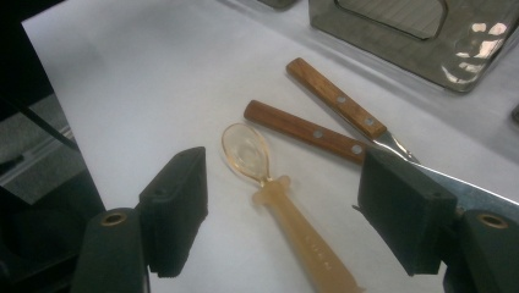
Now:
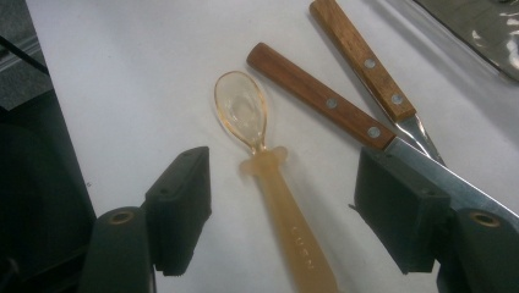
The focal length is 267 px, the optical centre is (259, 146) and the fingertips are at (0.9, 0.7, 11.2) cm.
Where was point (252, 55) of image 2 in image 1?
[248, 110]
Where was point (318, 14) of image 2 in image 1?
[294, 72]
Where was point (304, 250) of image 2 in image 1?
[319, 255]
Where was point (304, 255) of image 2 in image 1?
[320, 259]
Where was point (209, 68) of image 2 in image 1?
[214, 127]
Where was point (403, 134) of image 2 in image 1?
[381, 147]
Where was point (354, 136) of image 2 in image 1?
[342, 156]
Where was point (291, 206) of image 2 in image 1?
[302, 221]
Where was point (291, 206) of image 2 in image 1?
[301, 221]
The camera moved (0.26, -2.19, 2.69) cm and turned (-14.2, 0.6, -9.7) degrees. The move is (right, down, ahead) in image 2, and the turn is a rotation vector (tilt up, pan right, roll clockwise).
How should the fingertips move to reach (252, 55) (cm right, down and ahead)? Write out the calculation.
Same point in image 1: (248, 110)
Lens distortion: small
With the camera's turn undone = (248, 110) rotated by (14.2, -0.6, 9.7) degrees = (257, 37)
Disparity in y = 37 - 55 = -18 px
Pixels from centre = 37 - 146 = -109 px
Depth = (focal length * move down - pixels from centre * move ahead) / disparity = (267 * (-2.19) - (-109) * 2.69) / (-18) = (-584.73 - (-293.21)) / (-18) = -291.52 / (-18) = 16.2 cm
Right of the camera = (x - centre x) * depth / focal length = (252 - 259) * 16.2 / 267 = -0.4 cm
Down from the camera = (y - centre y) * depth / focal length = (55 - 146) * 16.2 / 267 = -5.5 cm
Offset = (right, down, depth) - fingertips = (-0.4, -5.5, 16.2) - (0.9, 0.7, 11.2) = (-1.3, -6.2, 5.0) cm
Between the fingers? no
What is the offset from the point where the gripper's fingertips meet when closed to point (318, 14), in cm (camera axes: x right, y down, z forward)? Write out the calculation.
Same point in image 1: (294, 72)
Lens distortion: small, but there's too little parallax to triangulate reliably
Depth ~ 17.2 cm
Right of the camera = (x - centre x) * depth / focal length = (318 - 259) * 17.2 / 267 = 3.8 cm
Down from the camera = (y - centre y) * depth / focal length = (14 - 146) * 17.2 / 267 = -8.5 cm
Offset = (right, down, depth) - fingertips = (3.8, -8.5, 17.2) - (0.9, 0.7, 11.2) = (2.9, -9.2, 6.0) cm
Between the fingers? no
